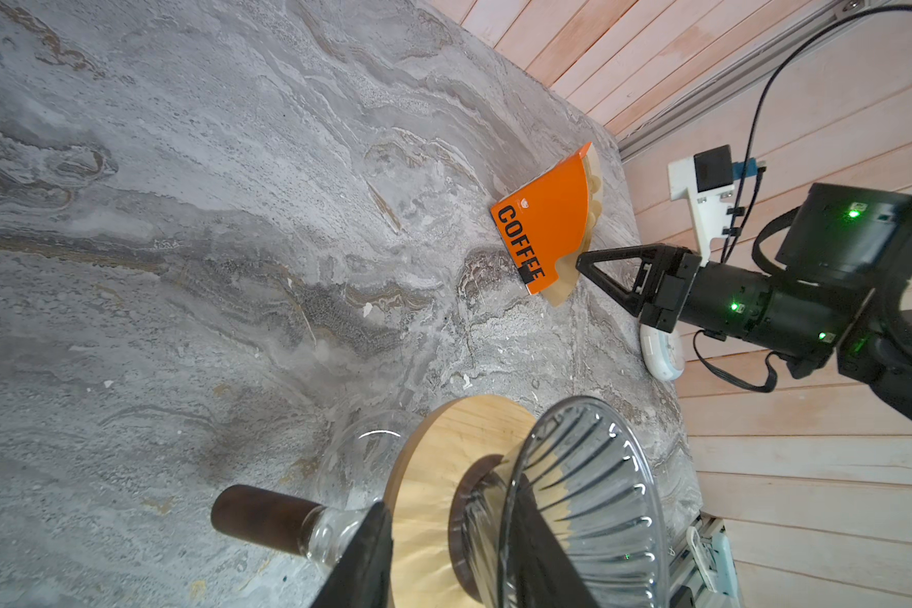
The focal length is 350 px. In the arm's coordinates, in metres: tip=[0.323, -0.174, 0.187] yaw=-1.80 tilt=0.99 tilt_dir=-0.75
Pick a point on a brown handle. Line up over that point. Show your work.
Brown handle: at (263, 517)
Spot straight below the gripper: (282, 481)
Error right in the picture ≈ -0.023 m
Error up in the picture ≈ -0.010 m
Picture right, in the arm's axes = (cos(yaw), sin(yaw)) = (cos(-1.80), sin(-1.80)) = (-0.227, -0.974)
Picture up, in the arm's axes = (-sin(yaw), cos(yaw)) = (0.974, -0.227)
Move = error right × picture right + error up × picture up = -0.023 × (-0.227, -0.974) + (-0.010) × (0.974, -0.227) = (-0.005, 0.025) m
New position = tip + move = (0.323, -0.174) + (-0.005, 0.025) = (0.318, -0.149) m
Length of the move = √((-0.005)² + 0.025²) = 0.025 m
Lined up already (within 0.02 m)? 0.025 ≥ 0.02, so no
